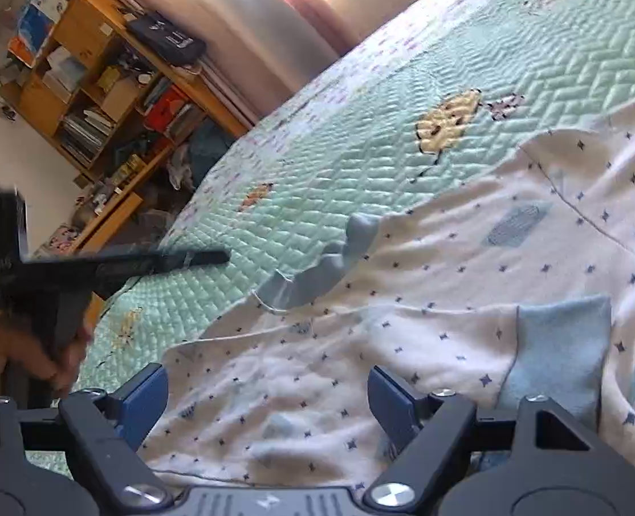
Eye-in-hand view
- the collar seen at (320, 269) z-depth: 28.6cm
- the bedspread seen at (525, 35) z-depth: 35.3cm
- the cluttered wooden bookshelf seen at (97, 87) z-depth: 209.9cm
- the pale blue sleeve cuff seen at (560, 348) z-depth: 12.2cm
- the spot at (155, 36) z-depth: 188.1cm
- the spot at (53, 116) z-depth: 213.6cm
